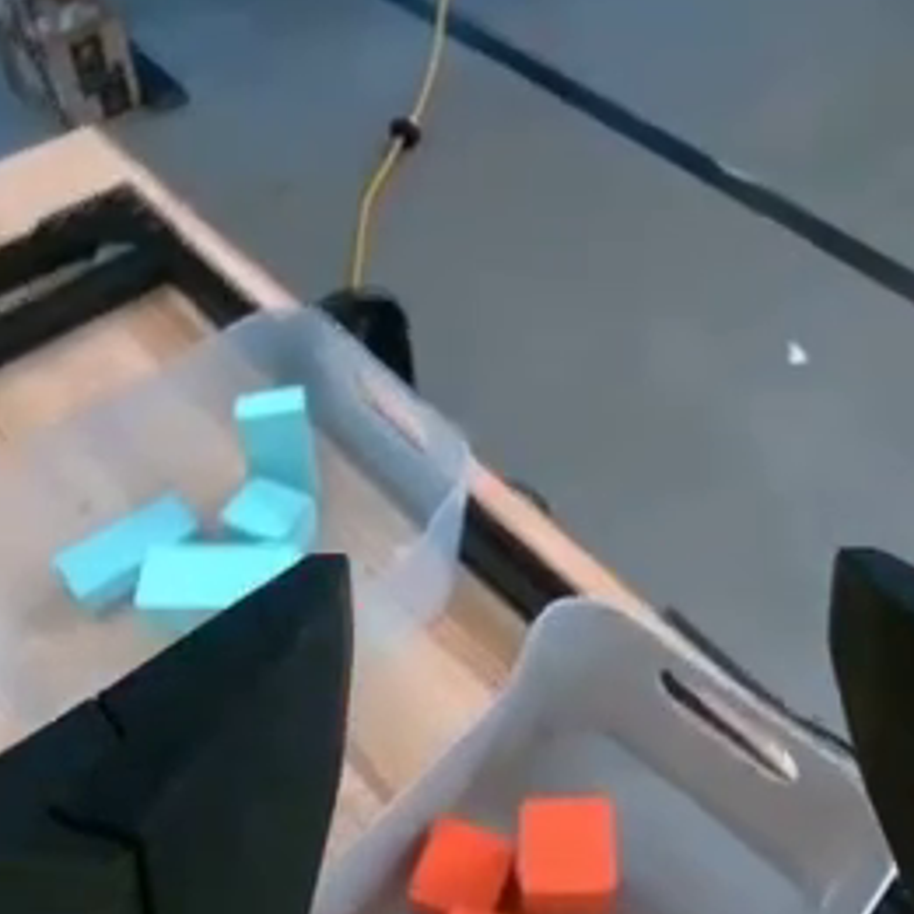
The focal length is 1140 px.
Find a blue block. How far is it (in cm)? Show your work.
Location: (99, 569)
Edges: (69, 587), (194, 517)
Size in the image = sqrt((194 - 69)**2 + (587 - 517)**2) = 143 px
Real size ~ 6.1 cm
Distance = focal length * real size / size in the image = 1140 * 6.1 / 143 = 48.6 cm
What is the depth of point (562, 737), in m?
0.457
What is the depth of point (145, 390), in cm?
53.9
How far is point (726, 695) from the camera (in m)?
0.387
